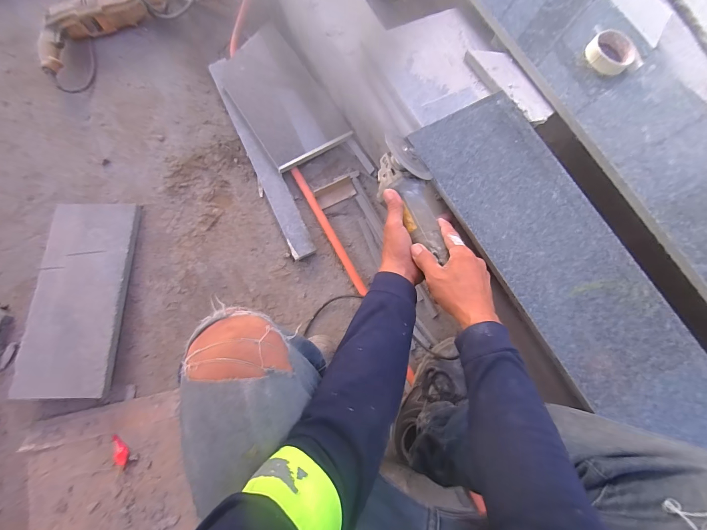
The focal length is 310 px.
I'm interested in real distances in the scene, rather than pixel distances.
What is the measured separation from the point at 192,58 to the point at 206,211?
1.589 ft

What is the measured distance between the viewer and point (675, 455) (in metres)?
0.328

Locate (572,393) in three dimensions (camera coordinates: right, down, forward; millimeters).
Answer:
(336, 197, 477)

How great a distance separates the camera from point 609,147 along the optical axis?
0.551m

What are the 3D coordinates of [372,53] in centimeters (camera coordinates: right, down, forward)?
(3.7, -42.1, 61.7)

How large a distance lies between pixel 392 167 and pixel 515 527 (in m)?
0.477

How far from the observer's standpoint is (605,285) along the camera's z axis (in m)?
0.501

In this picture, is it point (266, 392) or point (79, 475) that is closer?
point (266, 392)

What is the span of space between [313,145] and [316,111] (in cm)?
10.1

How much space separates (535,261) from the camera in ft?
1.659

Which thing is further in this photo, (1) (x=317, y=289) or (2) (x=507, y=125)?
(1) (x=317, y=289)

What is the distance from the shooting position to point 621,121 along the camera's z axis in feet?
1.871

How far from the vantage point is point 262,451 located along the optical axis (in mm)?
290

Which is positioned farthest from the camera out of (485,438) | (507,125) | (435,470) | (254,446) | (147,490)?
(147,490)

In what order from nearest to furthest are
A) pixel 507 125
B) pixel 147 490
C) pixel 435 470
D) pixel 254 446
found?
pixel 254 446 → pixel 435 470 → pixel 507 125 → pixel 147 490

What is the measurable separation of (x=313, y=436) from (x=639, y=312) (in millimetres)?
544

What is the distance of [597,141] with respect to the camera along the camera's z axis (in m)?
0.548

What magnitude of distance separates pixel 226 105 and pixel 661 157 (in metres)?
0.967

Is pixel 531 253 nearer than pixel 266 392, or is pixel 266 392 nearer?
pixel 266 392

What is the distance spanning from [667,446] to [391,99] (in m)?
0.648

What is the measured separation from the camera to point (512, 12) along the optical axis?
61.7cm

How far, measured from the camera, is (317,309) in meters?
0.739

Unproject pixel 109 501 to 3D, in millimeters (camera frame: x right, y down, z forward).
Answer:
(-508, 492, 643)
